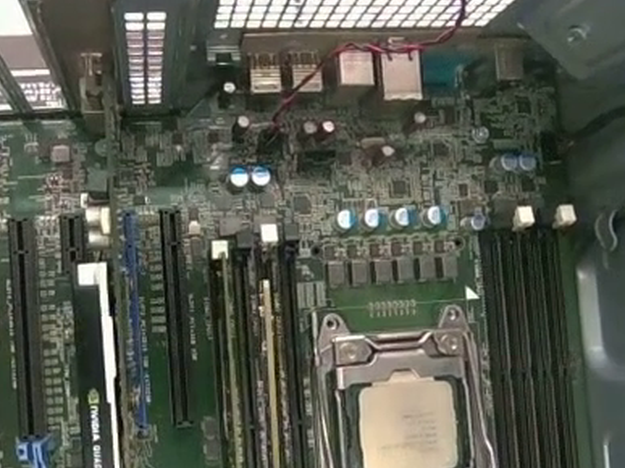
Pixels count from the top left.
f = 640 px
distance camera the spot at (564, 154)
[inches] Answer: Roughly 12.4 inches from the viewpoint.
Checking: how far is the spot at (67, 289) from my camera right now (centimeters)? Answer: The depth is 25.5 centimeters.
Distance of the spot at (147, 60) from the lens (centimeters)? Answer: About 21.6 centimeters from the camera.
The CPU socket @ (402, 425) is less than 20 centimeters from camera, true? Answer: No.
